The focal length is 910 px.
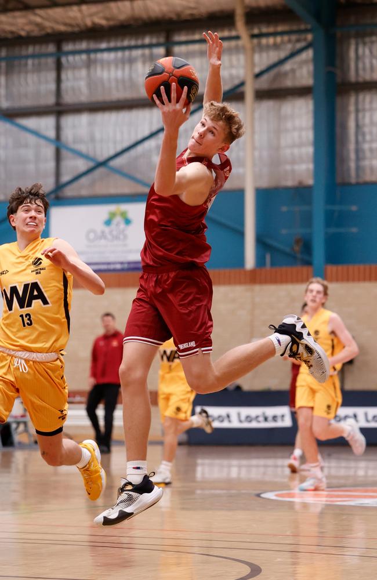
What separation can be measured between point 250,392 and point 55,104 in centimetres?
953

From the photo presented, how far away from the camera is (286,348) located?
5.91m

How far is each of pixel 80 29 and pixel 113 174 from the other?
12.2ft

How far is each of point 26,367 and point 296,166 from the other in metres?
15.0

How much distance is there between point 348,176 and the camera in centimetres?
1983

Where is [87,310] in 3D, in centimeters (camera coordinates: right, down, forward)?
(-234, 47, 2114)

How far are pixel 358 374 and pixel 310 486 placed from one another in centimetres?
1054

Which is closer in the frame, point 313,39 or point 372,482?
point 372,482

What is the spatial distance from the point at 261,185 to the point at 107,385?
25.2 feet

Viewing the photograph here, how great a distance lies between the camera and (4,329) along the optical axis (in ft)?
19.8

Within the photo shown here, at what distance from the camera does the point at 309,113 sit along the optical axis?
2008 centimetres

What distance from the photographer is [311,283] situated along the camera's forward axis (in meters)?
9.67

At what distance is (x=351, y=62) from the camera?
780 inches

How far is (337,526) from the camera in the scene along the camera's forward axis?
6.28 meters

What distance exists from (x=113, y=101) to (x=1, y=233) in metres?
4.17

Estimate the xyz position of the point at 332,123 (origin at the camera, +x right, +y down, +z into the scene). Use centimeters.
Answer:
(311, -360, 1961)

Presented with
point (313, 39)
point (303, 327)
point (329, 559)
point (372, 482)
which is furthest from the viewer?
point (313, 39)

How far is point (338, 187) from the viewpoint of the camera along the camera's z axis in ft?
65.1

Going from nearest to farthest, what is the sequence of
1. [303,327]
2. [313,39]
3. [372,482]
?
[303,327] < [372,482] < [313,39]

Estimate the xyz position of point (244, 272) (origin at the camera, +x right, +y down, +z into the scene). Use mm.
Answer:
(1217, -372, 19781)

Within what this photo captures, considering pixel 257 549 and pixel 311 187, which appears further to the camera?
pixel 311 187

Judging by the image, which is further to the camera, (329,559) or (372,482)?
(372,482)

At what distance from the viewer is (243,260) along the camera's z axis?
66.8ft
